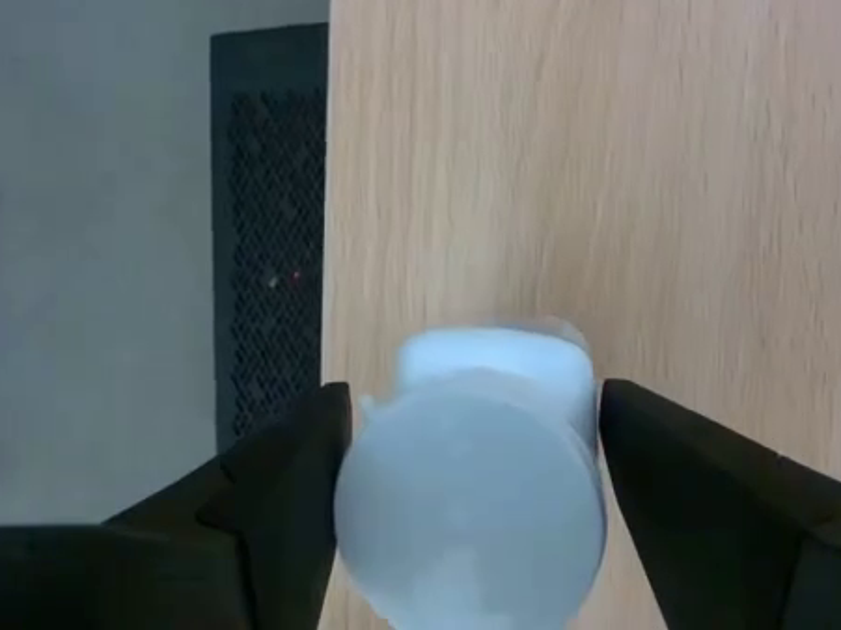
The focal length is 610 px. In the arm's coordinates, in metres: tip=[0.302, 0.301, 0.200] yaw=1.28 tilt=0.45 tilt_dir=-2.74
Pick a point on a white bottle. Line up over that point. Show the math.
White bottle: at (470, 476)
Spot straight below the gripper: (475, 410)
Gap right in the image ≈ 0.005 m
Gap up in the image ≈ -0.004 m
Image right, in the arm's axes = (cos(yaw), sin(yaw)) = (cos(1.28), sin(1.28)) = (0.287, 0.958)
Image up, in the arm's axes = (-sin(yaw), cos(yaw)) = (-0.958, 0.287)
Move = gap right * image right + gap up * image up = 0.005 * (0.287, 0.958) + (-0.004) * (-0.958, 0.287) = (0.005, 0.004) m
Goal = tip + move = (0.302, 0.301) + (0.005, 0.004) = (0.307, 0.305) m
Distance to move = sqrt(0.005^2 + 0.004^2) = 0.006 m
Lined up already (within 0.02 m)? 0.006 < 0.02, so yes
